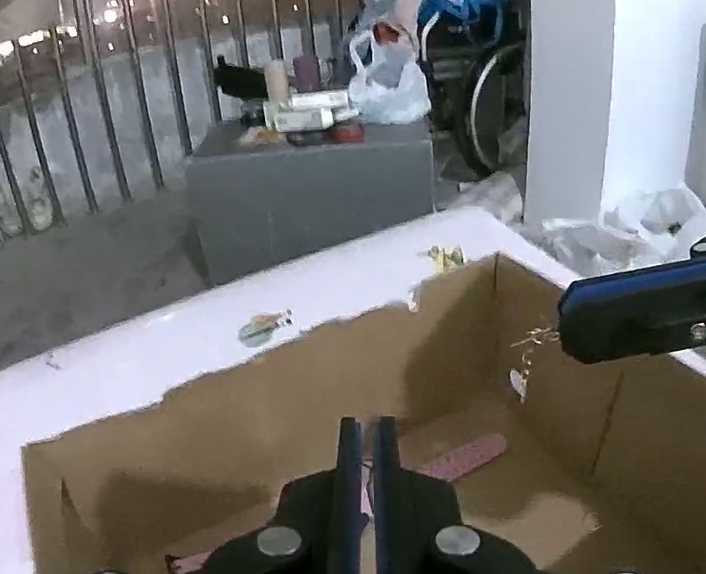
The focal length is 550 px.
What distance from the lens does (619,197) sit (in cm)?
131.2

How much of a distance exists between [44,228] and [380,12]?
1.517 meters

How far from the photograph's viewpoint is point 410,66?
123.4 cm

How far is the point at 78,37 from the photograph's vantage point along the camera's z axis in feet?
5.633

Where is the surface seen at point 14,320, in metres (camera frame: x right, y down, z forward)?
(-1.027, 0.093, 1.434)

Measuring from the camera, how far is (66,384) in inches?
16.84

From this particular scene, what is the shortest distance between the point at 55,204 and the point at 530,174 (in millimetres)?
1751

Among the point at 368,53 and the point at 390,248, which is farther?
the point at 368,53

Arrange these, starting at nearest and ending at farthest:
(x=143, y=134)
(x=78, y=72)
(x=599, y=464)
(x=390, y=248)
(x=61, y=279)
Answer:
(x=599, y=464), (x=390, y=248), (x=61, y=279), (x=78, y=72), (x=143, y=134)

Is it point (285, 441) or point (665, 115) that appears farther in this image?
point (665, 115)

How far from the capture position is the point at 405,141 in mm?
1118

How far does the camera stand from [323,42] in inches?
86.86

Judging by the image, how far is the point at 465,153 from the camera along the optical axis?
1.736 meters

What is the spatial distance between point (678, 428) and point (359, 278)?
0.342 m

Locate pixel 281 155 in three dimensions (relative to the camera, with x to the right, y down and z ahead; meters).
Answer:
(-0.151, -0.277, 1.129)

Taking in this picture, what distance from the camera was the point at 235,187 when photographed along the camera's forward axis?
117.4 centimetres

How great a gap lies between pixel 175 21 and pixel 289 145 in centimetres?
115.2

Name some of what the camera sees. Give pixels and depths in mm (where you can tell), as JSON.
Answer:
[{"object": "metal railing", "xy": [8, 108], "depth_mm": 1690}, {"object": "thin gold chain", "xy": [527, 356]}, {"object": "grey cabinet", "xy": [311, 197], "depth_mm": 1172}, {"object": "pink strip", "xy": [468, 456], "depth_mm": 330}, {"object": "open cardboard box", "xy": [704, 474], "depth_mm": 230}]
